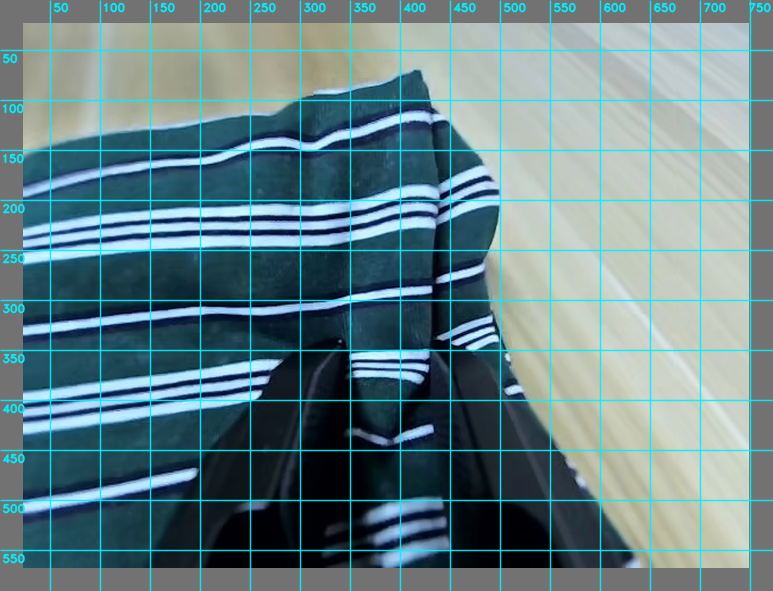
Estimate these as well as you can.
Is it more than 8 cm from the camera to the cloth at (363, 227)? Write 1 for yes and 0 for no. 1
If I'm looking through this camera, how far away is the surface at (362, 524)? From the viewpoint of this photo, the surface at (362, 524) is 8.1 cm away.
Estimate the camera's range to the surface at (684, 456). Measured from the camera, the surface at (684, 456) is 10.6 cm away.
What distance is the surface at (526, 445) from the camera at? The surface at (526, 445) is at a depth of 6.0 cm.
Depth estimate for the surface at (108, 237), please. Looking through the camera, the surface at (108, 237) is about 9.8 cm away.
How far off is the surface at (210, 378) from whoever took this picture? The estimated depth of the surface at (210, 378) from the camera is 9.4 cm.
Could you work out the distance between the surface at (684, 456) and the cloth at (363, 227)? Going straight from the surface at (684, 456) to the cloth at (363, 227) covers 12.1 cm.
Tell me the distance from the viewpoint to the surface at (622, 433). The camera is separated from the surface at (622, 433) by 10.8 cm.
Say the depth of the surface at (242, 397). The estimated depth of the surface at (242, 397) from the camera is 9.4 cm.
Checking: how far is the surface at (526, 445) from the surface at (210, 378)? Straight-line distance, the surface at (526, 445) to the surface at (210, 378): 8.0 cm.
